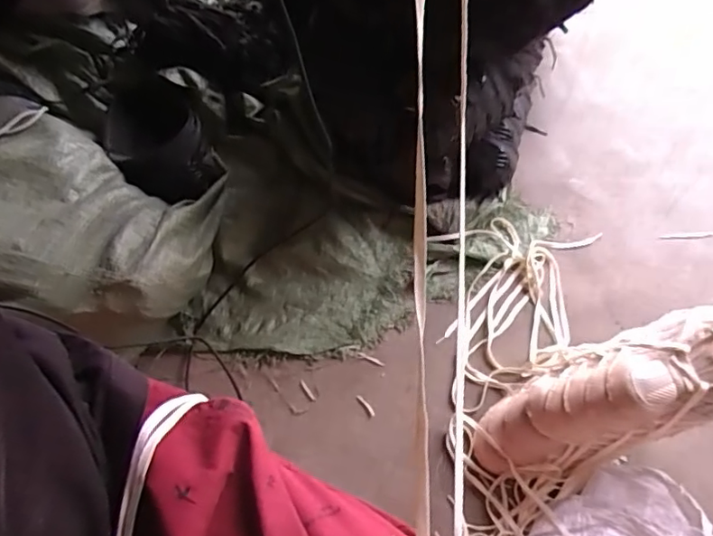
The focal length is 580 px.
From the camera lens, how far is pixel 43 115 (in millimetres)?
911

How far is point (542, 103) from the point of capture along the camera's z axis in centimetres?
114.7

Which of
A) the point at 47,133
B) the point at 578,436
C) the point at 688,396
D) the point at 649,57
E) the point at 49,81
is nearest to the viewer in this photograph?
the point at 688,396

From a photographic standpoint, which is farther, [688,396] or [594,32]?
[594,32]

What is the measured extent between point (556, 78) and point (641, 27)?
0.24 meters

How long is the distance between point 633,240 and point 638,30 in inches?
19.84

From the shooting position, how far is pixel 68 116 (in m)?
1.00

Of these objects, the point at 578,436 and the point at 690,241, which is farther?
the point at 690,241

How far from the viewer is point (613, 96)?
1.16 metres

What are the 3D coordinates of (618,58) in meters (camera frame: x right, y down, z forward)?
(0.549, -0.437, 1.194)

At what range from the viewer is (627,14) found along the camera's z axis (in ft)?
4.05

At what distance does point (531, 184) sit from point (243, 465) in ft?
2.70

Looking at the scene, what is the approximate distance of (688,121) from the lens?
1137 millimetres

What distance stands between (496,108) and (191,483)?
2.277 feet

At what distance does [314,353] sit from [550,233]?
0.47m

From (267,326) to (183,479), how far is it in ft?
1.77

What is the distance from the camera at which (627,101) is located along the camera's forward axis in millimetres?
1154

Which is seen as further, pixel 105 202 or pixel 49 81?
pixel 49 81

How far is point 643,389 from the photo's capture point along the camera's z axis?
70.8 centimetres

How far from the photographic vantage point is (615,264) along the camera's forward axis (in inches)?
40.05

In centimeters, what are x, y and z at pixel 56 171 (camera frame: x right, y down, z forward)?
(-43.8, -14.0, 86.5)

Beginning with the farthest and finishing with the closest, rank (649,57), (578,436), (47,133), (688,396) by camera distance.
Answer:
(649,57), (47,133), (578,436), (688,396)

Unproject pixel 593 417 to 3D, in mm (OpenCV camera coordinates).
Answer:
(317, 200, 753)
